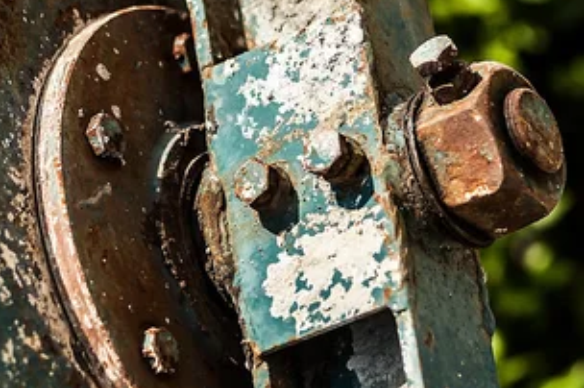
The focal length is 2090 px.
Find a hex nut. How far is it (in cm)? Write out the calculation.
Position in the image: (483, 158)
Edges: (458, 100), (513, 231)
Size in the image = √((513 - 458)² + (231 - 100)²) = 142 px
True size ≈ 4.2 cm
Distance from the camera = focal length · true size / size in the image = 2090 · 4.2 / 142 = 61.8 cm
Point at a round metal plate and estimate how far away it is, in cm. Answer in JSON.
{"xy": [143, 254], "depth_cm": 66.0}
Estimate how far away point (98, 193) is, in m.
0.652
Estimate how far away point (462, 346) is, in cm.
62.7
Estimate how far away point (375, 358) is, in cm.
62.9
